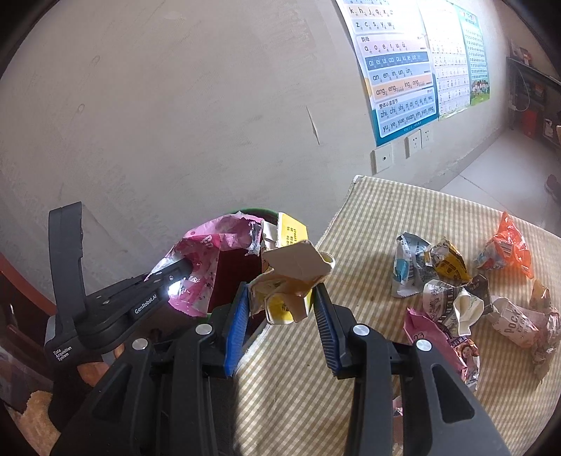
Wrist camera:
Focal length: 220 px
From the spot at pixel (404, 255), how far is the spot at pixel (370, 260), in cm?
~6.4 cm
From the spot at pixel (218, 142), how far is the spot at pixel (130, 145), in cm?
~20.2 cm
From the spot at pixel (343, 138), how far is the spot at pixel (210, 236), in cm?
~49.0 cm
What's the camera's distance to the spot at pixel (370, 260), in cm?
~30.2 cm
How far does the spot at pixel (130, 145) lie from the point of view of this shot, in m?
~0.347 m
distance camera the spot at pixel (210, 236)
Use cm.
~20.3 cm
